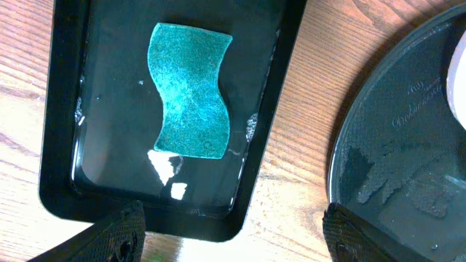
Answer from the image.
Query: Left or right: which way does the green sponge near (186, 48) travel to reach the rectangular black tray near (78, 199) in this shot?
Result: left
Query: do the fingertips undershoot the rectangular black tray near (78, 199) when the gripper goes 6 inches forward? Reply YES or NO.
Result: NO
